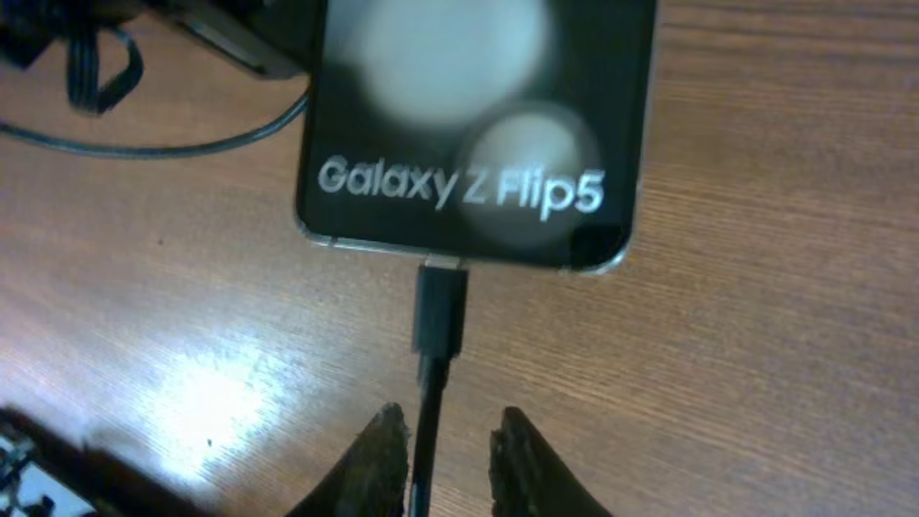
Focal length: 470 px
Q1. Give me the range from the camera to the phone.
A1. 3.6 inches.

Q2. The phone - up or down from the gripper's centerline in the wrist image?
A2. Up.

